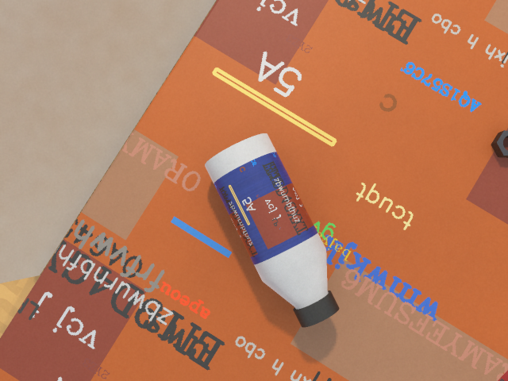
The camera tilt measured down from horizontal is 85°.
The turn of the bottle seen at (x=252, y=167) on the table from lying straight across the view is 63°.
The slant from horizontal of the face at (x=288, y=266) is 10°.
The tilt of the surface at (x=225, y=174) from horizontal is 37°.
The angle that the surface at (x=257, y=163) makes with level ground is 18°.
